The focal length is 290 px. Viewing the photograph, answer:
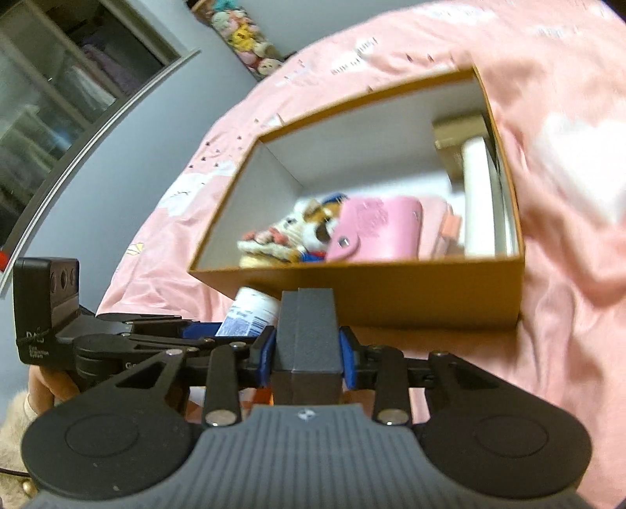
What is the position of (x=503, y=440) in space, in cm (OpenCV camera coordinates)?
(4.1, 3.7, 4.3)

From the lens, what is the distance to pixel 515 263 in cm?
11.7

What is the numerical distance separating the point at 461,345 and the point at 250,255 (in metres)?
0.213

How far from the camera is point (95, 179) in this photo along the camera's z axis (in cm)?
116.0

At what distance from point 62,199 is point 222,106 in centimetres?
121.0

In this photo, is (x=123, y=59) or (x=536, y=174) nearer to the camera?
(x=536, y=174)

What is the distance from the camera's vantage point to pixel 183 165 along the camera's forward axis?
5.093ft

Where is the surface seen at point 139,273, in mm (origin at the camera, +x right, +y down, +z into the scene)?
(-279, 18, 432)

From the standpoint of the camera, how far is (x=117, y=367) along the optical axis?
0.141 meters

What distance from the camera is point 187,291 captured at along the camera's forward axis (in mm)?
377

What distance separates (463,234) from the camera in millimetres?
229

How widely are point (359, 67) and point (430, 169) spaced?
48.3 centimetres

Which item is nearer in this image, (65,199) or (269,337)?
(269,337)

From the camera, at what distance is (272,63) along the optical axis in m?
1.823

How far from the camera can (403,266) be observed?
0.502 feet

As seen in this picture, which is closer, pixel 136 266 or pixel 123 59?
pixel 136 266

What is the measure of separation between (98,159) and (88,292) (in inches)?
26.52

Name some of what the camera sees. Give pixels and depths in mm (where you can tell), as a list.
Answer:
- glass-door cabinet [58,98]
- dark grey box [307,333]: 122 mm
